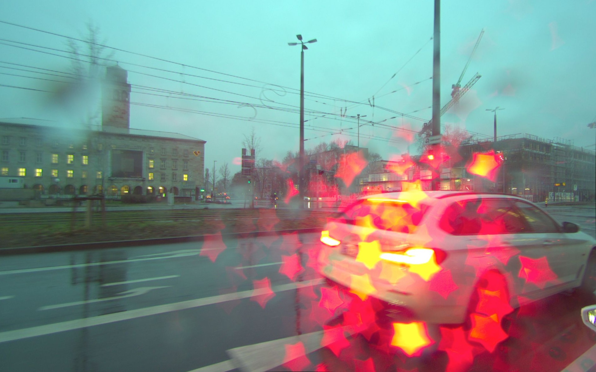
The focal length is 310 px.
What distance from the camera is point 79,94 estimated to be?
842 cm

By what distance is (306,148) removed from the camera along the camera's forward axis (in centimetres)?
2489

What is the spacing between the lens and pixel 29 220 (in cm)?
1108

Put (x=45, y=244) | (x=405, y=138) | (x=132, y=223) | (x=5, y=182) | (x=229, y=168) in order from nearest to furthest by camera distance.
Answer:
(x=45, y=244) < (x=132, y=223) < (x=405, y=138) < (x=229, y=168) < (x=5, y=182)

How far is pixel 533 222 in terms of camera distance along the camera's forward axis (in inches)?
152

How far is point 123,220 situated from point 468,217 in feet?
37.3

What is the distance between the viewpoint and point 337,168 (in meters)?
24.9

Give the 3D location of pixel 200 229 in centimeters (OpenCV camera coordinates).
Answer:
(-297, 120, 913)

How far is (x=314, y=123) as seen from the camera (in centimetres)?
2470

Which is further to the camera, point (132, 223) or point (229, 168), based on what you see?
point (229, 168)

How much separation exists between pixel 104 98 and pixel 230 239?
5.55m

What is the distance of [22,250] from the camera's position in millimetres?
6583

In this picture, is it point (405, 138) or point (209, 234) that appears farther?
point (405, 138)

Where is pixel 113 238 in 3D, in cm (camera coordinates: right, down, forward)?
(-462, 119, 754)

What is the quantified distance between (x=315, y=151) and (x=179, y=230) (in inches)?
672

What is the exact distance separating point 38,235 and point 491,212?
9783 millimetres

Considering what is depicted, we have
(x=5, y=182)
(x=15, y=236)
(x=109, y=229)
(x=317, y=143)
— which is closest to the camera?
(x=15, y=236)

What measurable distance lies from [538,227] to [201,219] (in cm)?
1061

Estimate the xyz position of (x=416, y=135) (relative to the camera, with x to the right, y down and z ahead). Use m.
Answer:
(6.34, -2.78, 16.69)

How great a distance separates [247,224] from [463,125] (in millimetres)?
12093

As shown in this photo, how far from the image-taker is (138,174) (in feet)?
161

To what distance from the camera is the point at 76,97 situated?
8.38 meters

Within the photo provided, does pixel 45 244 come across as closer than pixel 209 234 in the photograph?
Yes
